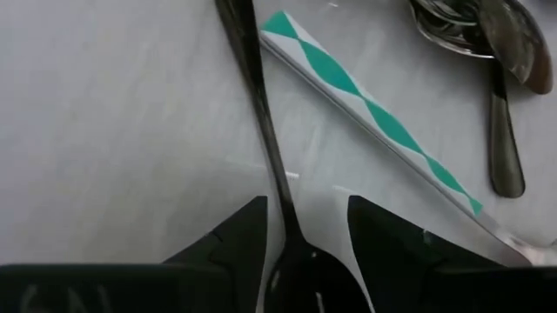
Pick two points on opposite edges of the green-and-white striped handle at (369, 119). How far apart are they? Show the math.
True span ≈ 11.3 cm
Endpoints: (267, 21), (466, 212)
Span in pixels = √((466 - 267)² + (212 - 21)²) = 276 px
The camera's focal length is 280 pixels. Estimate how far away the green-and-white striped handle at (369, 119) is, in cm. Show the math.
Distance = focal length × true span / span in pixels = 280 × 11.3 / 276 = 11.5 cm
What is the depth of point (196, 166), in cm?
10.7
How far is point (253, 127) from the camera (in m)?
0.113
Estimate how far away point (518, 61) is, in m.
0.125
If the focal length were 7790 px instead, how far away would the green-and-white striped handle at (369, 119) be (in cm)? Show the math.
Distance = focal length × true span / span in pixels = 7790 × 11.3 / 276 = 318.9 cm
